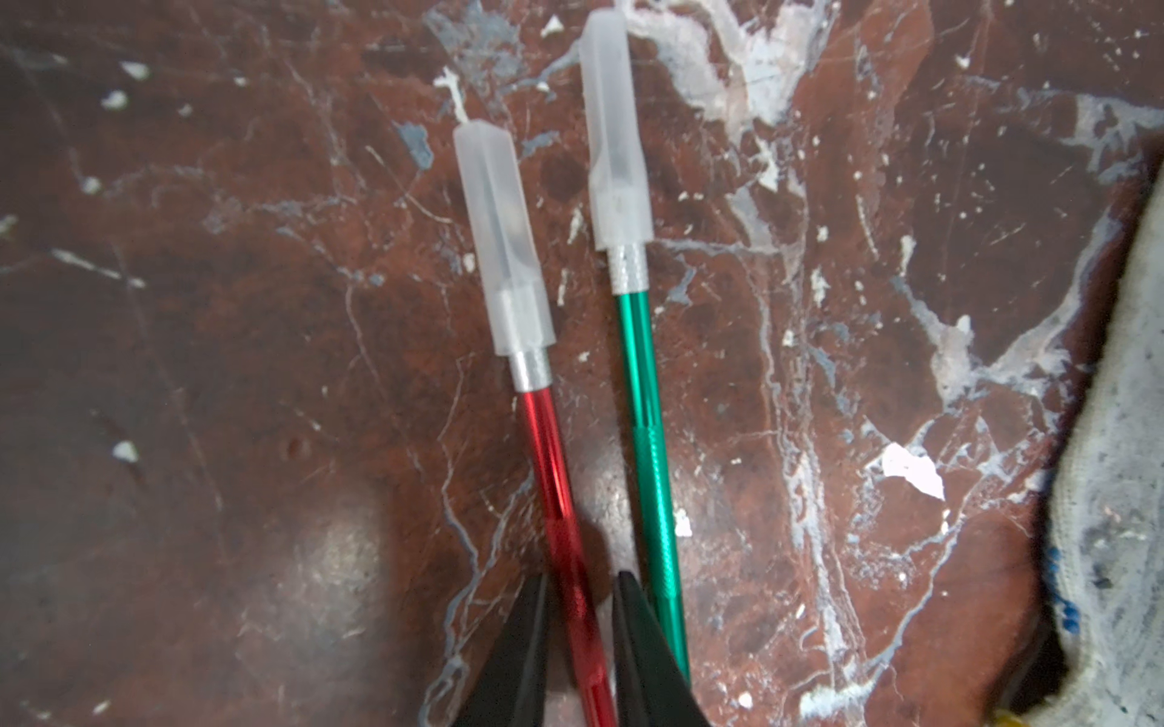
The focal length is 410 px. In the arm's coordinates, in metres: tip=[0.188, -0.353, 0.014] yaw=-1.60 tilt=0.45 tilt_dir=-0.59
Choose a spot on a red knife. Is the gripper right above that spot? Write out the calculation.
Red knife: pixel (547, 459)
Where the gripper would land: (579, 592)
Error right in the picture ≈ -0.008 m
Error up in the picture ≈ 0.031 m
Picture right, in the arm's axes = (cos(yaw), sin(yaw)) = (cos(-1.60), sin(-1.60)) = (-0.029, -1.000)
Picture up, in the arm's axes = (-sin(yaw), cos(yaw)) = (1.000, -0.029)
Move = error right × picture right + error up × picture up = -0.008 × (-0.029, -1.000) + 0.031 × (1.000, -0.029) = (0.031, 0.007) m
Target = tip + move = (0.188, -0.353) + (0.031, 0.007) = (0.219, -0.346) m
Distance to move = √(0.031² + 0.007²) = 0.032 m
Lined up (within 0.02 m)? 0.032 ≥ 0.02, so no
